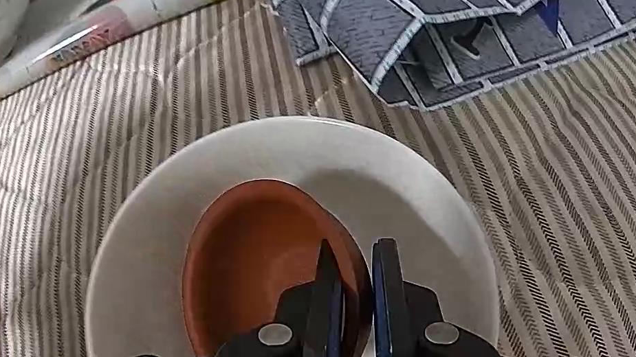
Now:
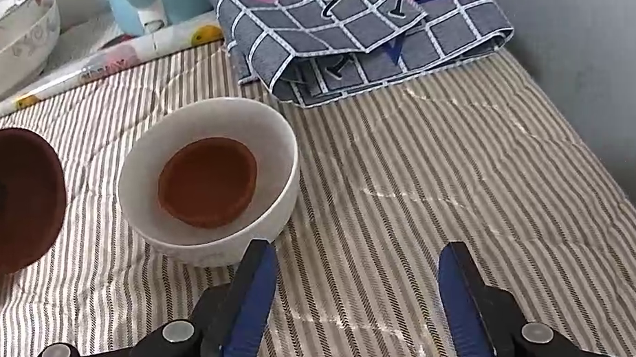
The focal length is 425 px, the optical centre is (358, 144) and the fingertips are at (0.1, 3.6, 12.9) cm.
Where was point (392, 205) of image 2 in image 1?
[601, 302]
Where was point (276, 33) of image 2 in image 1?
out of view
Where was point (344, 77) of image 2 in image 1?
[483, 54]
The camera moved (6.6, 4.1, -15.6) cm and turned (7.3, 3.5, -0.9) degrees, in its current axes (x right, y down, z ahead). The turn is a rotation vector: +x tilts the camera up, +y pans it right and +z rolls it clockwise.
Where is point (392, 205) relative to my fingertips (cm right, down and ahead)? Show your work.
In image 1: (601, 302)
Lens distortion: too large to triangulate
Depth by eye ≈ 29.9 cm
Right of the camera ≈ 2.5 cm
Down from the camera ≈ 4.4 cm
Offset = (right, down, depth) − fingertips = (2.5, 4.4, 29.9) − (0.1, 3.6, 12.9) = (2.4, 0.8, 17.0) cm
If I closed now, would that point be between the fingertips? no
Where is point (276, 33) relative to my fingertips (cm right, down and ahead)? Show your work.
In image 1: out of view, so can't triangulate
Depth by eye ≈ 34.1 cm
Right of the camera ≈ -6.9 cm
Down from the camera ≈ -9.3 cm
Offset = (right, down, depth) − fingertips = (-6.9, -9.3, 34.1) − (0.1, 3.6, 12.9) = (-7.0, -12.9, 21.2) cm
If I closed now, would that point be between the fingertips? no
